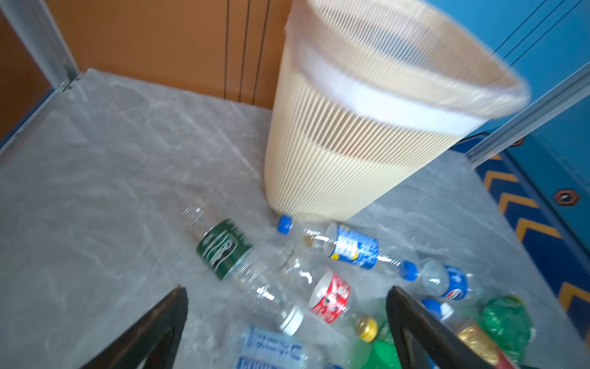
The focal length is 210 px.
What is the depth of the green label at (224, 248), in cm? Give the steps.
Actual span ≈ 5.5 cm
Edges: (208, 230), (236, 262)
Apparent span = sqrt((236 - 208)^2 + (262 - 230)^2) = 43 px
Distance from the camera = focal length * actual span / apparent span = 210 * 5.5 / 43 = 26.9 cm
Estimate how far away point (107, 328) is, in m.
0.254
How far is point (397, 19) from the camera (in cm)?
33.4
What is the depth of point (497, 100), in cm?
17.4
